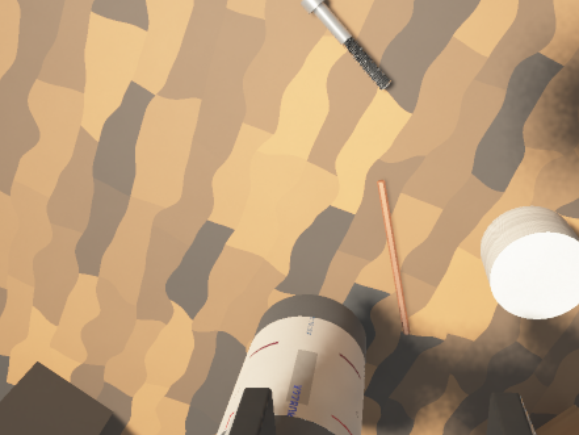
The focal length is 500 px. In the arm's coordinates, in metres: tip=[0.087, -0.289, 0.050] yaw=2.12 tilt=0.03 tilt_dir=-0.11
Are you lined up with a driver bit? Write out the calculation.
Driver bit: at (393, 255)
Where the gripper would land: (383, 262)
Error right in the picture ≈ 0.003 m
Error up in the picture ≈ 0.005 m
Picture right, in the arm's axes = (cos(yaw), sin(yaw)) = (cos(2.12), sin(2.12)) = (-0.522, 0.853)
Picture up, in the arm's axes = (-sin(yaw), cos(yaw)) = (-0.853, -0.522)
Move = error right × picture right + error up × picture up = 0.003 × (-0.522, 0.853) + 0.005 × (-0.853, -0.522) = (-0.006, 0.000) m
Goal = tip + move = (0.087, -0.289) + (-0.006, 0.000) = (0.081, -0.289) m
Length of the move = √((-0.006)² + 0.000²) = 0.006 m
Lined up (within 0.02 m)? 0.006 < 0.02, so yes
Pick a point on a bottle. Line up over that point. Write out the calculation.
Bottle: at (307, 394)
Where the gripper would land: (383, 262)
Error right in the picture ≈ -0.023 m
Error up in the picture ≈ -0.017 m
Picture right, in the arm's axes = (cos(yaw), sin(yaw)) = (cos(2.12), sin(2.12)) = (-0.522, 0.853)
Picture up, in the arm's axes = (-sin(yaw), cos(yaw)) = (-0.853, -0.522)
Move = error right × picture right + error up × picture up = -0.023 × (-0.522, 0.853) + (-0.017) × (-0.853, -0.522) = (0.027, -0.011) m
Goal = tip + move = (0.087, -0.289) + (0.027, -0.011) = (0.114, -0.300) m
Length of the move = √(0.027² + (-0.011)²) = 0.029 m
Lined up already (within 0.02 m)? 0.029 ≥ 0.02, so no
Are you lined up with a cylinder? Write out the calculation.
Cylinder: at (536, 263)
Where the gripper would land: (383, 262)
Error right in the picture ≈ 0.054 m
Error up in the picture ≈ 0.014 m
Picture right, in the arm's axes = (cos(yaw), sin(yaw)) = (cos(2.12), sin(2.12)) = (-0.522, 0.853)
Picture up, in the arm's axes = (-sin(yaw), cos(yaw)) = (-0.853, -0.522)
Move = error right × picture right + error up × picture up = 0.054 × (-0.522, 0.853) + 0.014 × (-0.853, -0.522) = (-0.040, 0.039) m
Goal = tip + move = (0.087, -0.289) + (-0.040, 0.039) = (0.047, -0.250) m
Length of the move = √((-0.040)² + 0.039²) = 0.056 m
Lined up (within 0.02 m)? 0.056 ≥ 0.02, so no
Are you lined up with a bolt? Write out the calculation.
Bolt: at (343, 36)
Where the gripper would land: (383, 262)
Error right in the picture ≈ -0.014 m
Error up in the picture ≈ 0.091 m
Picture right, in the arm's axes = (cos(yaw), sin(yaw)) = (cos(2.12), sin(2.12)) = (-0.522, 0.853)
Picture up, in the arm's axes = (-sin(yaw), cos(yaw)) = (-0.853, -0.522)
Move = error right × picture right + error up × picture up = -0.014 × (-0.522, 0.853) + 0.091 × (-0.853, -0.522) = (-0.070, -0.059) m
Goal = tip + move = (0.087, -0.289) + (-0.070, -0.059) = (0.017, -0.348) m
Length of the move = √((-0.070)² + (-0.059)²) = 0.092 m
Lined up (within 0.02 m)? 0.092 ≥ 0.02, so no
